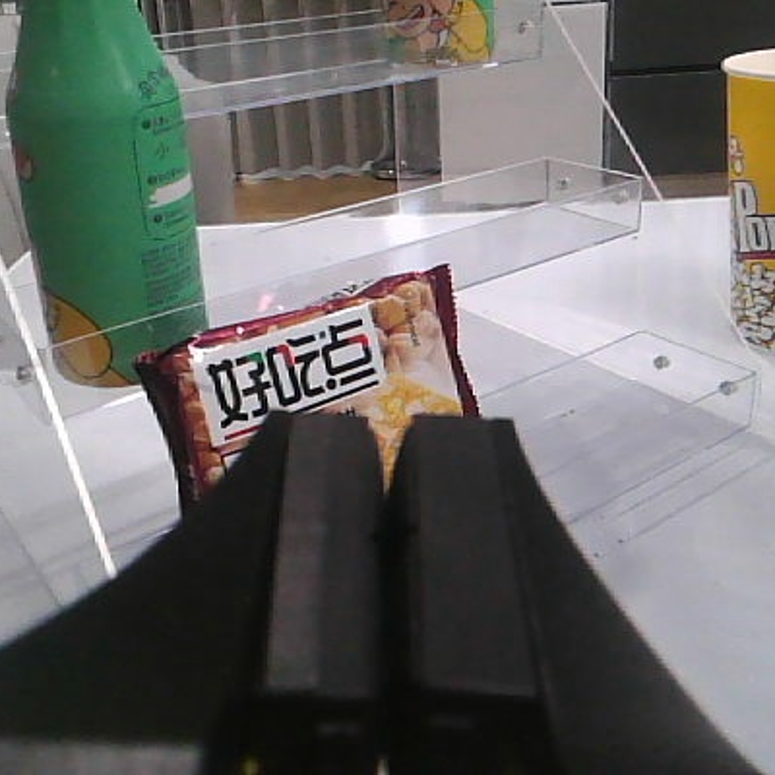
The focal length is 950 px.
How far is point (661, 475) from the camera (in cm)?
48.0
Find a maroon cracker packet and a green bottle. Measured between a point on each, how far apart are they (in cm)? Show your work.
Maroon cracker packet: pixel (314, 390), depth ≈ 37.2 cm
Green bottle: pixel (101, 157), depth ≈ 35.3 cm
Offset across the image ≈ 11.8 cm
Depth offset = 37.2 − 35.3 = 1.9 cm
Straight-line distance = √(offset across the image² + depth offset²) = √(11.8² + 1.9²) = 12.0 cm
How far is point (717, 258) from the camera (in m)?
0.765
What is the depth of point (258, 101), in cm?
48.3
